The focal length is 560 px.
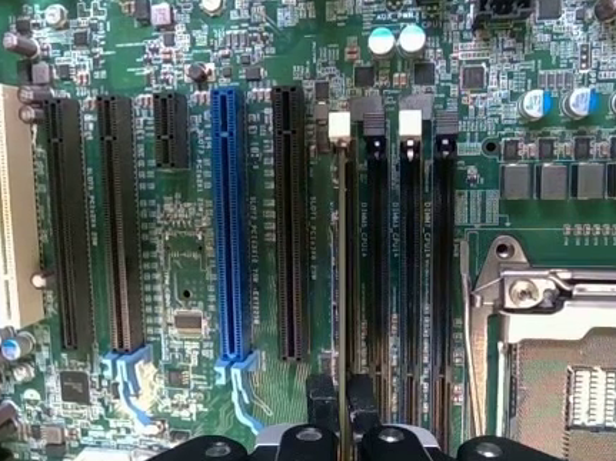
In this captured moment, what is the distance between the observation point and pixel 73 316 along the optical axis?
0.656 feet

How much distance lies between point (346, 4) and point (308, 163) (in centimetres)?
5.2

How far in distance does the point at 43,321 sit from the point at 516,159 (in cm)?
17.9

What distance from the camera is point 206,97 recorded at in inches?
7.51

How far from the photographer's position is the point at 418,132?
161 millimetres

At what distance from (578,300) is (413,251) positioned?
0.051 m

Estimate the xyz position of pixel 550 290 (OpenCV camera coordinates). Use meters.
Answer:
(0.074, 0.018, 0.174)

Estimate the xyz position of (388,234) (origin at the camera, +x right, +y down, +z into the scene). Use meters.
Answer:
(0.026, 0.001, 0.182)

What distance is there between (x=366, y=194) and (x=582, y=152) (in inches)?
2.61

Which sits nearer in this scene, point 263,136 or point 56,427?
point 263,136

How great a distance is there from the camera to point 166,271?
20.0 centimetres

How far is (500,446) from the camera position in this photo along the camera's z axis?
10.6 centimetres

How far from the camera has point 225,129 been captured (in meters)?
0.183

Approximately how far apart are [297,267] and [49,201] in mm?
96

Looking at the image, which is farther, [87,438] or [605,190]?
[87,438]

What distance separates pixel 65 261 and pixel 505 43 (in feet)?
0.539

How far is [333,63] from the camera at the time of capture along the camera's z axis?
0.182 m

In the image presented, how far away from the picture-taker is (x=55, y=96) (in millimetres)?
199

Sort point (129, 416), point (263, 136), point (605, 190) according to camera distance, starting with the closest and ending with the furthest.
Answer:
1. point (605, 190)
2. point (263, 136)
3. point (129, 416)

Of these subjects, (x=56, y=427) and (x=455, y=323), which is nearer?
(x=455, y=323)

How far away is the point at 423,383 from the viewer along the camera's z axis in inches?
7.35

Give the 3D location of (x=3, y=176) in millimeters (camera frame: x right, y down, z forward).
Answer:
(-106, -19, 192)

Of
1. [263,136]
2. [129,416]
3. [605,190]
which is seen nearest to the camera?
[605,190]
